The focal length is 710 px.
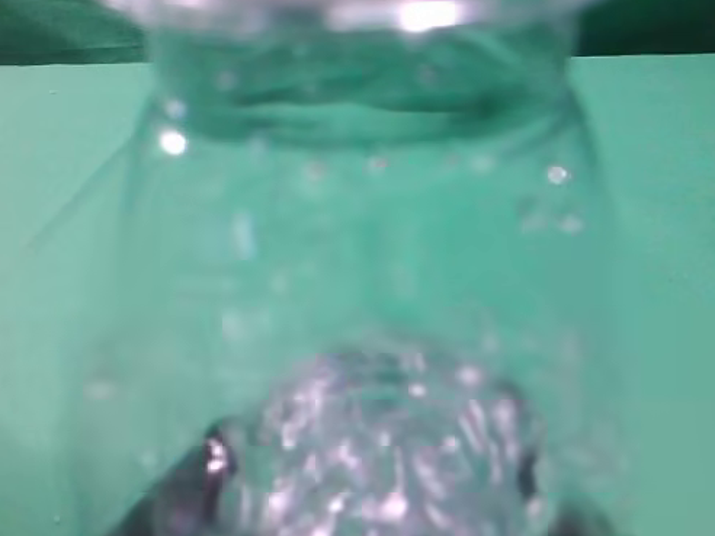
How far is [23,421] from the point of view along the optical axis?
0.791ft

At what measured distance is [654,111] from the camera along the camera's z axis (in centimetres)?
34.9

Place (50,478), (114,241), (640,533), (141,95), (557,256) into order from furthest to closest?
(141,95) > (114,241) > (557,256) > (50,478) > (640,533)

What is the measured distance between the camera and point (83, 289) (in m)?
0.297

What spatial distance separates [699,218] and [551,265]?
0.062 m

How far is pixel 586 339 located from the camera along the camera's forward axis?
240 millimetres

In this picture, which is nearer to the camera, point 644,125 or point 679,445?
point 679,445

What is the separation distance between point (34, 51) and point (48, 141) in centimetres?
16.6

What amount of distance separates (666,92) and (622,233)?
0.127 metres

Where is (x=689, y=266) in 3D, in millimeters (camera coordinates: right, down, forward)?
(119, -1, 256)

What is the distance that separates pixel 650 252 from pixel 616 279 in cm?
2.0

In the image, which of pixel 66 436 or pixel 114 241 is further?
pixel 114 241

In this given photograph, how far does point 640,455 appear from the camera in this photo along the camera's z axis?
0.655 ft

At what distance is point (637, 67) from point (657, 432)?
0.253m

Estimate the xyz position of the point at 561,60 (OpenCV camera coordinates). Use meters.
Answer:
(0.113, -0.115, 0.393)

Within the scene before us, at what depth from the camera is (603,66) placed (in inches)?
15.68

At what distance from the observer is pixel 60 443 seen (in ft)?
0.762

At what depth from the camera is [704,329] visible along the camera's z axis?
0.759 feet

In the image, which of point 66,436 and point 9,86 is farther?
point 9,86

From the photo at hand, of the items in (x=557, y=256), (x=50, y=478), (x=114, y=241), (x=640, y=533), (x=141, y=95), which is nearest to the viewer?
(x=640, y=533)

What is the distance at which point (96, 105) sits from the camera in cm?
45.2

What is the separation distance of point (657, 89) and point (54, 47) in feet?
1.386

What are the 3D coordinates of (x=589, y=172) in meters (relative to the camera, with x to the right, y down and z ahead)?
(0.103, -0.042, 0.315)
